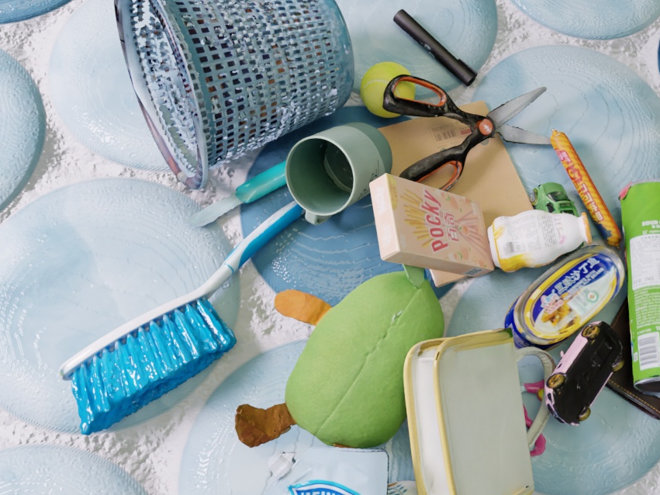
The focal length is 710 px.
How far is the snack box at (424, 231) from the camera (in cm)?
74.5
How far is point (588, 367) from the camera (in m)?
0.722
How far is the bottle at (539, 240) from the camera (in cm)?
77.5
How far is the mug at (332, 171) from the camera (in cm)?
77.3
